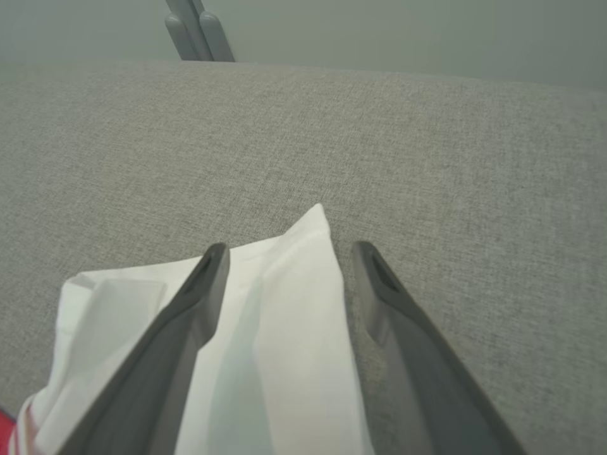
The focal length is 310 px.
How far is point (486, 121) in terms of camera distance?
0.173 m

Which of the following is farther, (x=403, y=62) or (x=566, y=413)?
(x=403, y=62)

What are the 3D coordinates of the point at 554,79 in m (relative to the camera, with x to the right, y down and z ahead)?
(0.318, -0.188, 0.404)

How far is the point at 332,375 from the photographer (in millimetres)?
110

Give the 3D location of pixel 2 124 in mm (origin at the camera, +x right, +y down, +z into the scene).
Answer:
(-260, -90, 239)

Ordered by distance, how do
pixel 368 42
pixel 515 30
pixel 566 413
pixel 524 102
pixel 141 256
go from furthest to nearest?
pixel 368 42
pixel 515 30
pixel 524 102
pixel 141 256
pixel 566 413

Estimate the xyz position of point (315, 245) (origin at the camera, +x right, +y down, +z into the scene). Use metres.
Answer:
(0.005, 0.008, 0.135)

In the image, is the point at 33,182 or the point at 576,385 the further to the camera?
the point at 33,182

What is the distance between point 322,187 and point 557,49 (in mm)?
407

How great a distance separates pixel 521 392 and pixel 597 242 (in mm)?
72

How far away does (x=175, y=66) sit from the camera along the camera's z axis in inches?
9.76

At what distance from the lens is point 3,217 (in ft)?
0.580

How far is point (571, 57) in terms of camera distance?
37.5cm

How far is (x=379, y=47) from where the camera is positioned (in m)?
0.449

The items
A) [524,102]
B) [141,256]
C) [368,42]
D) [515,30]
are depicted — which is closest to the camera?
[141,256]

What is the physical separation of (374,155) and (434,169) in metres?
0.031

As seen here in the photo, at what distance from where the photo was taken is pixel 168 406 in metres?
0.060

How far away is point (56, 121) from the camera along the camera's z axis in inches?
8.87

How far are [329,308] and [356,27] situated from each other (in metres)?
0.447

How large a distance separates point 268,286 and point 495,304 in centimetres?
8.8

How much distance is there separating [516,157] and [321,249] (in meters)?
0.109

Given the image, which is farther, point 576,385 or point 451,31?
point 451,31

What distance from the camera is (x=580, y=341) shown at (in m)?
0.114
